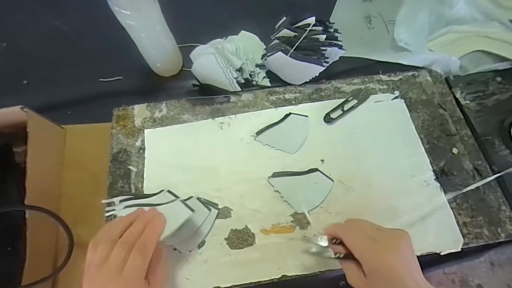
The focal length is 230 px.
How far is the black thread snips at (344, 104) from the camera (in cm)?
40.8
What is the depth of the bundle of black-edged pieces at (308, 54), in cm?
41.5
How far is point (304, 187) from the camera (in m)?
0.360
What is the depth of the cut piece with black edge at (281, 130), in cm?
39.4
